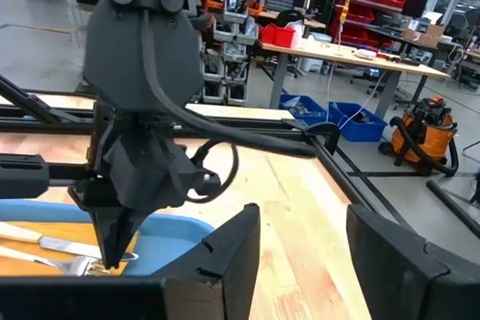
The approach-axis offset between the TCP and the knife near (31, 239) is 0.175 meters.
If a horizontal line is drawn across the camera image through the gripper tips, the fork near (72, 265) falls below it.
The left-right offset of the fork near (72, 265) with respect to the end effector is 0.223 meters left.
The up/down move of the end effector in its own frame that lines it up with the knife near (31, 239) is 0.133 meters down.
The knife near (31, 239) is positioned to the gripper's left.
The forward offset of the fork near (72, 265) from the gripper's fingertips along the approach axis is 0.154 meters.
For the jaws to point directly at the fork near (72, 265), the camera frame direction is down.
